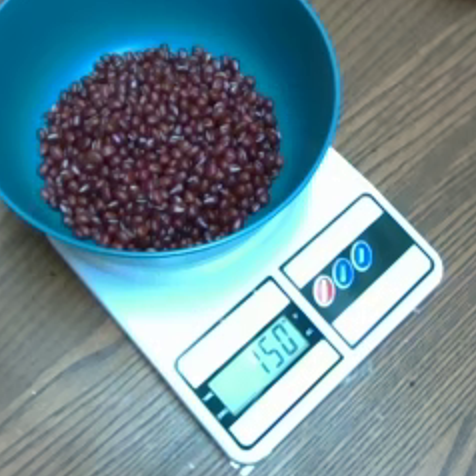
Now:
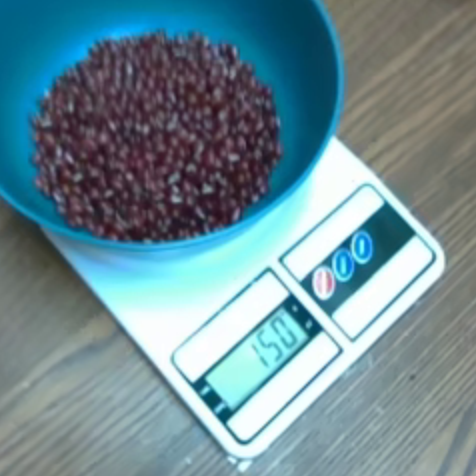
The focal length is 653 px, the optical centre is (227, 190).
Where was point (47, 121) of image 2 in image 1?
[53, 133]
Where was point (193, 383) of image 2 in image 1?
[196, 389]
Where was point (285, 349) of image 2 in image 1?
[286, 355]
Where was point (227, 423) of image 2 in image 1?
[229, 428]
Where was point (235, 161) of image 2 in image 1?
[235, 172]
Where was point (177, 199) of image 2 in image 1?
[179, 208]
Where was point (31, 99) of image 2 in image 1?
[38, 112]
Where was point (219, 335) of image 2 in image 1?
[221, 342]
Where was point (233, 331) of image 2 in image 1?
[234, 338]
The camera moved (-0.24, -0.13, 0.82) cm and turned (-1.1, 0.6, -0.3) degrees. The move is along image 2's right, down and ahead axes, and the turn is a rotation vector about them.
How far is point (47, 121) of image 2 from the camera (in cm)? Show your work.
In image 1: (53, 133)
Lens distortion: small
Corrected for the turn = (53, 133) rotated by (1.1, -0.6, 0.3) degrees = (46, 119)
Parallax in y = 119 − 121 = -2 px, too small to triangulate
Estimated depth ≈ 32.6 cm
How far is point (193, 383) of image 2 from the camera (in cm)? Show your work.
In image 1: (196, 389)
Lens distortion: small
Corrected for the turn = (196, 389) rotated by (1.1, -0.6, 0.3) degrees = (188, 375)
Parallax in y = 375 − 383 = -8 px, too small to triangulate
Estimated depth ≈ 30.8 cm
